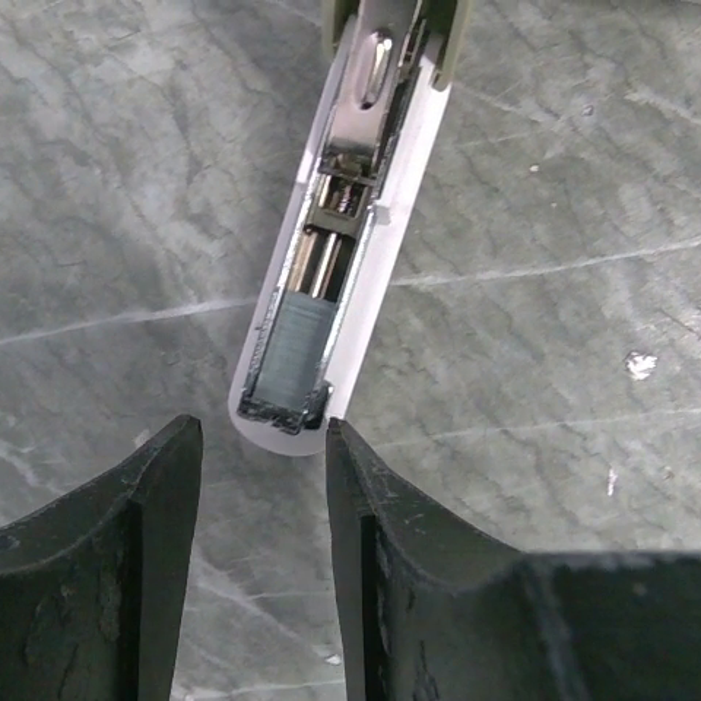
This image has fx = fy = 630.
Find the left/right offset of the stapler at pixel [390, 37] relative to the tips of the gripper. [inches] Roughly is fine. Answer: 1 inch to the right
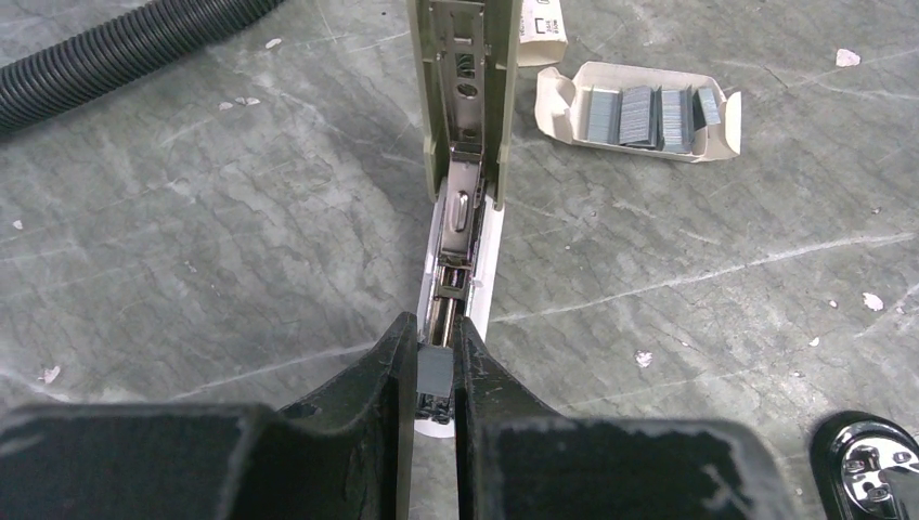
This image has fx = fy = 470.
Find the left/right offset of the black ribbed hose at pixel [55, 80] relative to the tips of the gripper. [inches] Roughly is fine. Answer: 7 inches to the left
